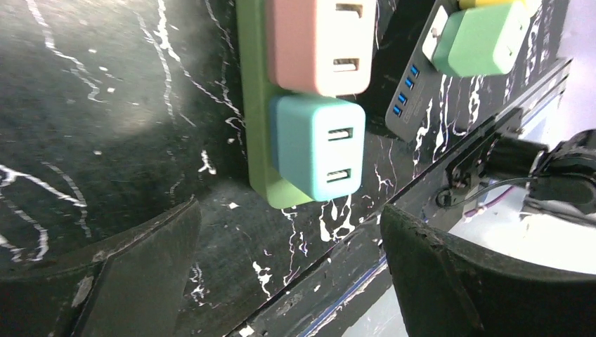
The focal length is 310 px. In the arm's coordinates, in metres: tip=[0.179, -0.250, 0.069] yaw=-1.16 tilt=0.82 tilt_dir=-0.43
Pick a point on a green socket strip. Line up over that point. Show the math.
Green socket strip: at (272, 186)
Going straight down, the gripper lands at: (234, 175)
Gap right in the image ≈ 0.008 m
Gap up in the image ≈ 0.001 m
Image right, in the arm's axes = (cos(yaw), sin(yaw)) = (cos(-1.16), sin(-1.16)) = (0.399, -0.917)
Image up, in the arm's axes = (-sin(yaw), cos(yaw)) = (0.917, 0.399)
Move = gap right * image right + gap up * image up = 0.008 * (0.399, -0.917) + 0.001 * (0.917, 0.399) = (0.004, -0.007) m
Target = tip + move = (0.179, -0.250) + (0.004, -0.007) = (0.183, -0.257) m
Length of the move = sqrt(0.004^2 + (-0.007)^2) = 0.008 m
Lined up before the move (within 0.02 m)? 0.008 < 0.02, so yes
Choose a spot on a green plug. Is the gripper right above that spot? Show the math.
Green plug: at (483, 36)
Going straight down, the gripper lands at: (234, 175)
Gap right in the image ≈ 0.151 m
Gap up in the image ≈ 0.081 m
Image right, in the arm's axes = (cos(yaw), sin(yaw)) = (cos(-1.16), sin(-1.16)) = (0.399, -0.917)
Image up, in the arm's axes = (-sin(yaw), cos(yaw)) = (0.917, 0.399)
Move = gap right * image right + gap up * image up = 0.151 * (0.399, -0.917) + 0.081 * (0.917, 0.399) = (0.135, -0.106) m
Target = tip + move = (0.179, -0.250) + (0.135, -0.106) = (0.314, -0.356) m
Length of the move = sqrt(0.135^2 + (-0.106)^2) = 0.172 m
Lined up (within 0.02 m)? 0.172 >= 0.02, so no
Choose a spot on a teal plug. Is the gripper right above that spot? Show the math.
Teal plug: at (317, 122)
Going straight down, the gripper lands at: (234, 175)
Gap right in the image ≈ -0.002 m
Gap up in the image ≈ 0.046 m
Image right, in the arm's axes = (cos(yaw), sin(yaw)) = (cos(-1.16), sin(-1.16)) = (0.399, -0.917)
Image up, in the arm's axes = (-sin(yaw), cos(yaw)) = (0.917, 0.399)
Move = gap right * image right + gap up * image up = -0.002 * (0.399, -0.917) + 0.046 * (0.917, 0.399) = (0.041, 0.020) m
Target = tip + move = (0.179, -0.250) + (0.041, 0.020) = (0.220, -0.230) m
Length of the move = sqrt(0.041^2 + 0.020^2) = 0.046 m
Lined up (within 0.02 m)? 0.046 >= 0.02, so no
